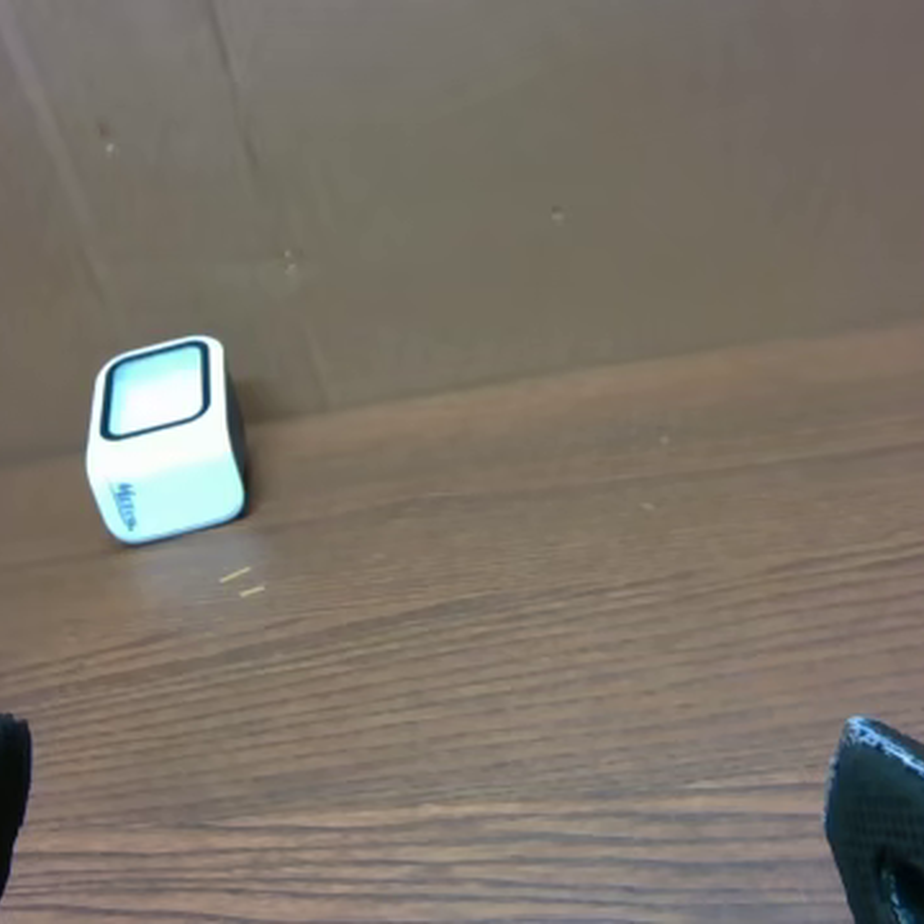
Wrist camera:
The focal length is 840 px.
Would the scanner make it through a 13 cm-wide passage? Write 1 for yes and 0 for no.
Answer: 1
